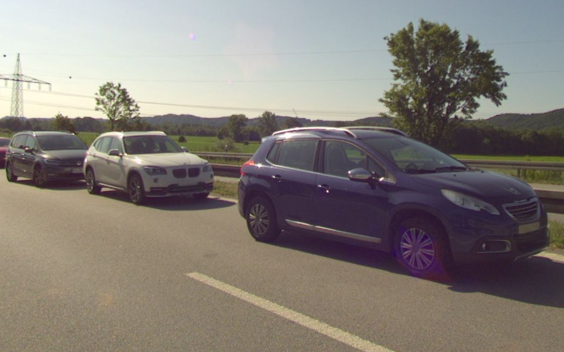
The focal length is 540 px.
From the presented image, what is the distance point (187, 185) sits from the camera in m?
11.2

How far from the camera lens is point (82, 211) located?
10536mm

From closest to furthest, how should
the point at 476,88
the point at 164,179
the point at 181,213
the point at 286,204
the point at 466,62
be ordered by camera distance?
the point at 286,204 → the point at 181,213 → the point at 164,179 → the point at 476,88 → the point at 466,62

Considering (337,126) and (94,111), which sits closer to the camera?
(337,126)

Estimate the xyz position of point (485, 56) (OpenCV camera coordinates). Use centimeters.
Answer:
(1092, -627, 2870)

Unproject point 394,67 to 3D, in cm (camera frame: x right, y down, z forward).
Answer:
(670, -627, 3154)

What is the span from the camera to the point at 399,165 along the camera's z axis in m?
5.83

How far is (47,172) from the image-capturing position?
1522cm

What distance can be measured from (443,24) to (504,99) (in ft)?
17.8

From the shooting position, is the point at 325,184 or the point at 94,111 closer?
the point at 325,184

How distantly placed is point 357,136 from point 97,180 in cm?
861

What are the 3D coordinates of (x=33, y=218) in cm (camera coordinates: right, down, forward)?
(-444, 74, 958)

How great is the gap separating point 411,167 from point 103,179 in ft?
29.0

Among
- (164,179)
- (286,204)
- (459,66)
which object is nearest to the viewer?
(286,204)

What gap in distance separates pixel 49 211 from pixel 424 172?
7.78m

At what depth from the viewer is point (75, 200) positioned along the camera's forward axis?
40.2 ft

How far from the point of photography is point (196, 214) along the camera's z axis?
1008 cm

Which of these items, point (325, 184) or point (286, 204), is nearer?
point (325, 184)

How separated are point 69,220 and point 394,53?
80.7 feet

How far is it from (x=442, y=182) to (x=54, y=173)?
12600 millimetres

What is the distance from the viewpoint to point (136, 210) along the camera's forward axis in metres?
10.7

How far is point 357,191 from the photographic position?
607cm

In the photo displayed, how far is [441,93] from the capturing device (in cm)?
3087
